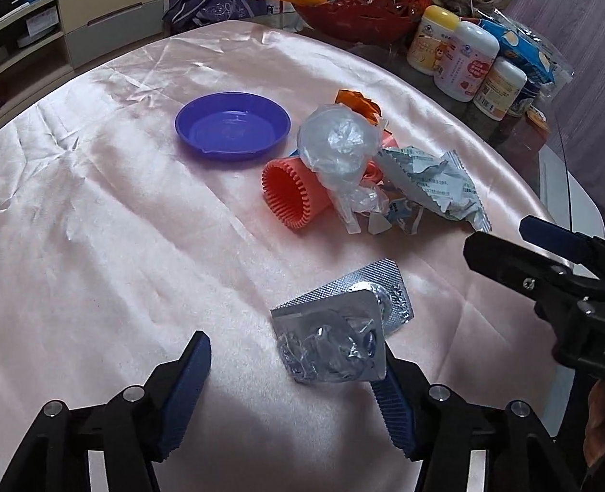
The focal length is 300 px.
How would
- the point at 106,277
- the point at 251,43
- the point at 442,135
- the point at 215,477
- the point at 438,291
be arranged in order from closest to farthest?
the point at 215,477 < the point at 106,277 < the point at 438,291 < the point at 442,135 < the point at 251,43

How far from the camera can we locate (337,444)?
4.31 inches

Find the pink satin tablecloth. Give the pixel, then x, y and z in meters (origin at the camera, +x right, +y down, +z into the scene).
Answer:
[49, 249], at (-0.150, 0.000, 0.128)

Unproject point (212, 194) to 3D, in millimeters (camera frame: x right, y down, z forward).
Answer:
(-52, -30, 165)

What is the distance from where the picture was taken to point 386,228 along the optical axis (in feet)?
0.552

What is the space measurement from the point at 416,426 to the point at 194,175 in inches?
6.72

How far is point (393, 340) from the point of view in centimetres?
14.0

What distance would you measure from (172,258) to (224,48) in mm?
260

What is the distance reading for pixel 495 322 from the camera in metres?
0.155

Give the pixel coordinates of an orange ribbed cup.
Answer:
[291,194]

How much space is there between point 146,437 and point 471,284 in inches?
7.31

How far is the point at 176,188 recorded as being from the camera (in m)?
0.163

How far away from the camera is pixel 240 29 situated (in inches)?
11.59

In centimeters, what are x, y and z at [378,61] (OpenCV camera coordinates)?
(10.3, -24.8, 33.2)

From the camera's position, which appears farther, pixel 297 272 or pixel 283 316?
pixel 297 272

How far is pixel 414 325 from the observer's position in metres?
0.145

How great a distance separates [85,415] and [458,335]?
0.580 ft

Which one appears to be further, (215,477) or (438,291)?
(438,291)

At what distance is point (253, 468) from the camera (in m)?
0.098
